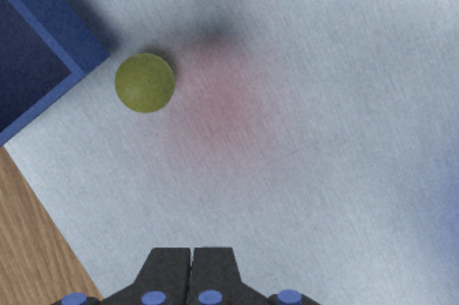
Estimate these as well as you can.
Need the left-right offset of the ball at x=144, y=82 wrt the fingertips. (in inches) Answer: 1.8 in left
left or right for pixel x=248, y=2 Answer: right
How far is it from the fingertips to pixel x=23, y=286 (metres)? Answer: roughly 0.343 m
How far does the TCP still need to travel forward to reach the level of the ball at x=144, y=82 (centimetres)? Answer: roughly 21.8 cm
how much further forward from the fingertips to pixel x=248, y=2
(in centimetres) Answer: roughly 25.9 cm
